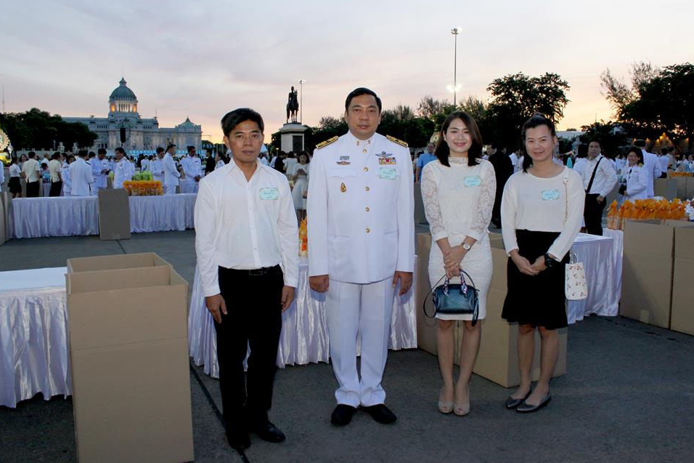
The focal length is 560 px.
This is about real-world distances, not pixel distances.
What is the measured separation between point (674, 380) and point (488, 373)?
4.21 ft

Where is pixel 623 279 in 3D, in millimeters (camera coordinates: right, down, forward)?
(2719, 470, 5438)

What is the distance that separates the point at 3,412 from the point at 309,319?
2.04 m

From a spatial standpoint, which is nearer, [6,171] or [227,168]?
[227,168]

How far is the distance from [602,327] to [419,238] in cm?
207

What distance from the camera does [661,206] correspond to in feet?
18.9

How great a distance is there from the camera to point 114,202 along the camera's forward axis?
35.3 ft

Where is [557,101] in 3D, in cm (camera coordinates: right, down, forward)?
(2191, -1351, 5745)

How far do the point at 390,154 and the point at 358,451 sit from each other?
1598 mm

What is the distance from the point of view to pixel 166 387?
105 inches

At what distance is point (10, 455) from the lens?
2866mm

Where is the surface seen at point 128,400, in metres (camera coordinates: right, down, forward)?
(-1.02, 0.79, 2.61)

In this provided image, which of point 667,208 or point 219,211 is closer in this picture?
point 219,211

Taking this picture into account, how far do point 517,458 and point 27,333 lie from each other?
298 centimetres

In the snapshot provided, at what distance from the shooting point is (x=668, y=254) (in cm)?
498

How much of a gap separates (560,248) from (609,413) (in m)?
1.06

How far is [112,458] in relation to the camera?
262 cm

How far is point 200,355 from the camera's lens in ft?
13.7

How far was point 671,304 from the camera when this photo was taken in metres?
5.00

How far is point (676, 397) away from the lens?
357 cm

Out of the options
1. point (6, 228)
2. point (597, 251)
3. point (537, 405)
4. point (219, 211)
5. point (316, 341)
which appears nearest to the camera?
point (219, 211)

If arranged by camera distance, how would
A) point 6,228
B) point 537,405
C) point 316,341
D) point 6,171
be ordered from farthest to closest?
1. point 6,171
2. point 6,228
3. point 316,341
4. point 537,405

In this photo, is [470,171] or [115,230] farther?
[115,230]
